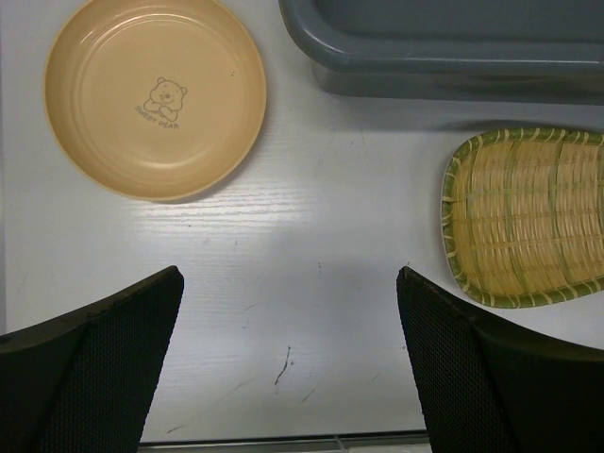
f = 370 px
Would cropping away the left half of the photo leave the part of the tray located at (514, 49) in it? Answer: yes
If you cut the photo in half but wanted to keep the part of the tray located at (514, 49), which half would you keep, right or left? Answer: right
